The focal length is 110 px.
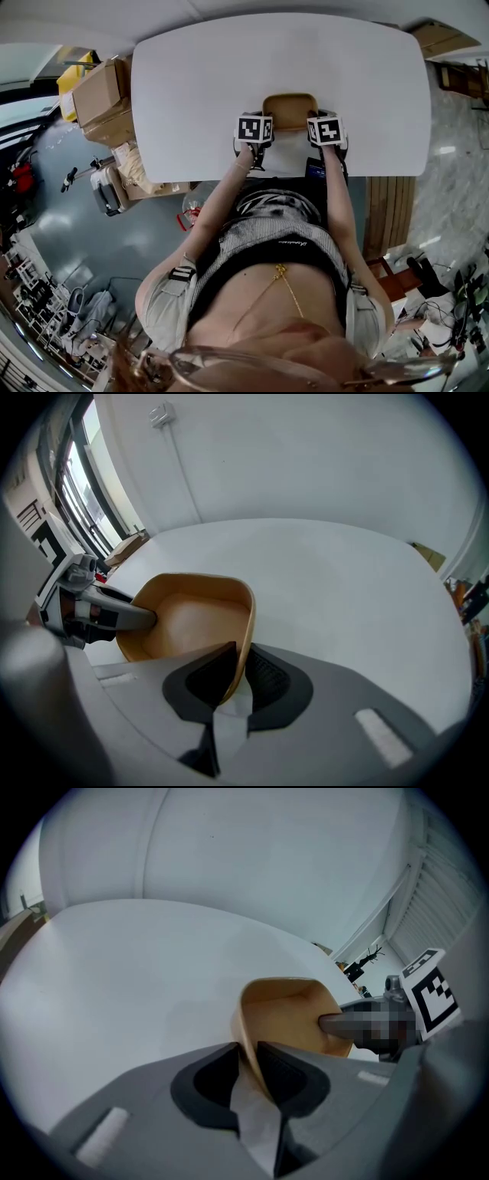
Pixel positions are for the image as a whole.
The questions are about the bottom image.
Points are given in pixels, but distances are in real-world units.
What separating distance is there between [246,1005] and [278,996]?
46 millimetres

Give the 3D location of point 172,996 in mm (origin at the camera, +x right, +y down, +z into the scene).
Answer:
(-85, 13, 119)

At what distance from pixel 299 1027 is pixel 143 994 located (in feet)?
0.646

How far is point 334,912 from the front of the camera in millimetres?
615

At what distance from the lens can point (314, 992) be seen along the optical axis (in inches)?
6.33

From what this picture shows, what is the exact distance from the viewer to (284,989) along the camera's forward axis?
14.7 cm

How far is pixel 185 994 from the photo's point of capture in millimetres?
128

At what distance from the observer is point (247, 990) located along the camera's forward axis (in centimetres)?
12.3

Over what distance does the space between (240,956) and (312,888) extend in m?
0.568

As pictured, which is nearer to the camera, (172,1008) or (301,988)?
(172,1008)

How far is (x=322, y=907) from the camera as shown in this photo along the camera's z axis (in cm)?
54.1

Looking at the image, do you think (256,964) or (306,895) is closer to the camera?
(256,964)

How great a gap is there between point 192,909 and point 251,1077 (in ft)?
1.176

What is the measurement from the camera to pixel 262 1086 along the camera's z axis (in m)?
0.075

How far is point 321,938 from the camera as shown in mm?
820

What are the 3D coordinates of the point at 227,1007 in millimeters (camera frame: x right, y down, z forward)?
(-23, 28, 141)

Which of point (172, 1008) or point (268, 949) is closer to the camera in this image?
point (172, 1008)

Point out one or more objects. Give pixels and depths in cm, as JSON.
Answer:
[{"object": "container", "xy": [286, 1021], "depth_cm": 14.4}]
